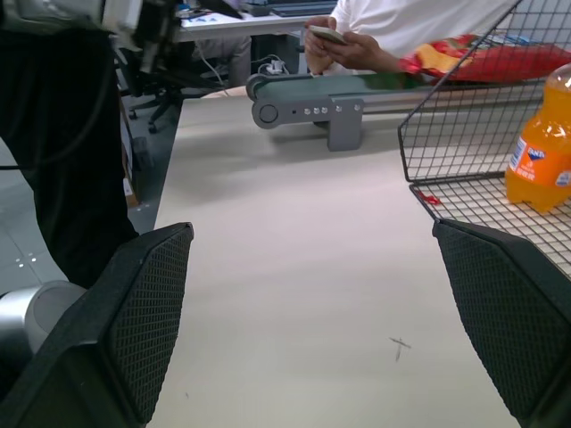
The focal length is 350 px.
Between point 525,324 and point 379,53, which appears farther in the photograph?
point 379,53

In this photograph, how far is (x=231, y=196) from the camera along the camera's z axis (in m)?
0.384

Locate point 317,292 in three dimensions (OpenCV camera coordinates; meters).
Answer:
(0.026, 0.060, 0.274)

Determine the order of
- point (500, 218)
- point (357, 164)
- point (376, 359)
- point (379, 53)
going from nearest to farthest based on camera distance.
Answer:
point (376, 359) < point (500, 218) < point (357, 164) < point (379, 53)

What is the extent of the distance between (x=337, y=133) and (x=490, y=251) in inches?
15.29

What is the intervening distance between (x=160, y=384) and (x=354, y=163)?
391 mm

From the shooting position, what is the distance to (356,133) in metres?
0.452

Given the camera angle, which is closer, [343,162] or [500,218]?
[500,218]

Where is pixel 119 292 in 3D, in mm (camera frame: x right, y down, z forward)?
(-30, 14, 63)

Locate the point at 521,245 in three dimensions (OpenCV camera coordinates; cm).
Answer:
(4.9, 0.6, 7.3)

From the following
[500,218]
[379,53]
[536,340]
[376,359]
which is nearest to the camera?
[536,340]

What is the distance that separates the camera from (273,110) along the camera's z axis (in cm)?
41.9

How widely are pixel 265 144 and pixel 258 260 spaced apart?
0.748 ft

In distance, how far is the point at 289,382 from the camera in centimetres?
21.6

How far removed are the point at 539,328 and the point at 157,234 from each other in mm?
80

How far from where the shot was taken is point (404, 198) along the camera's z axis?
0.375 m

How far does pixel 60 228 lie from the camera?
0.837 meters

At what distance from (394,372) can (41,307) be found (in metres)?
0.316

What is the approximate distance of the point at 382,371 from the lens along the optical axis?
0.221 meters

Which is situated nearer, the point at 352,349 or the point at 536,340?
the point at 536,340

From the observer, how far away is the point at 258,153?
0.463m

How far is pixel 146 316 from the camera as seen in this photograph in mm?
69

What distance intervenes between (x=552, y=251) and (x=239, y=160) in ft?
1.119
